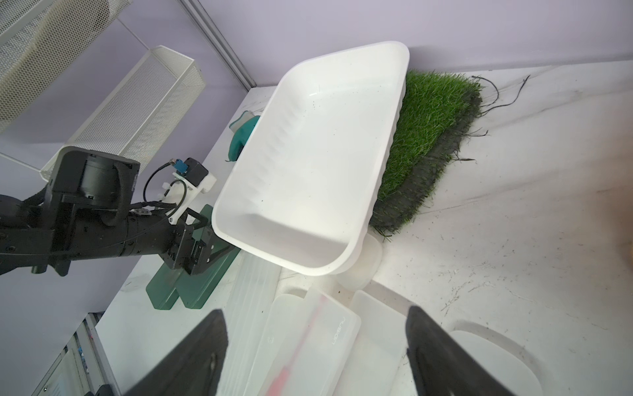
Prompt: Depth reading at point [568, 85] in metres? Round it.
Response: 0.30 meters

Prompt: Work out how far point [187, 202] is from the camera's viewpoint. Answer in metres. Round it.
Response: 0.34 meters

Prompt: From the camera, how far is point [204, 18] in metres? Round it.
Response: 0.59 meters

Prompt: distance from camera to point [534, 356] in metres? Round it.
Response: 0.20 meters

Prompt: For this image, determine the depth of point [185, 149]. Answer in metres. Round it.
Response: 0.63 meters

